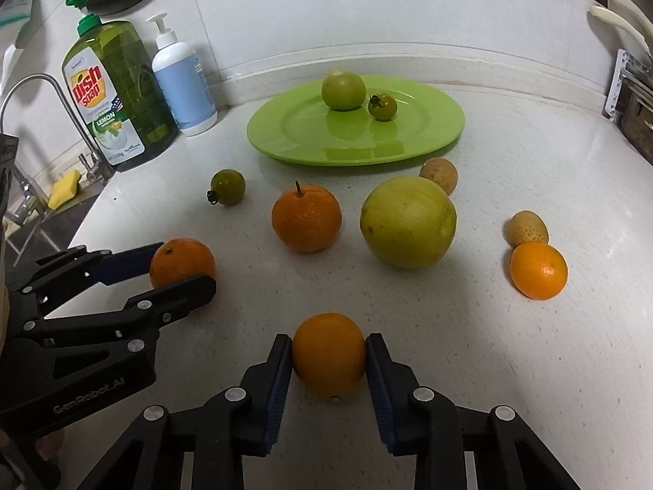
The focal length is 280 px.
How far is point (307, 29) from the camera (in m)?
0.284
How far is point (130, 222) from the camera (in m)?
0.233
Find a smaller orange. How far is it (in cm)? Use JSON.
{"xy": [329, 353], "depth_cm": 10.3}
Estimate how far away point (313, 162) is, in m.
0.201
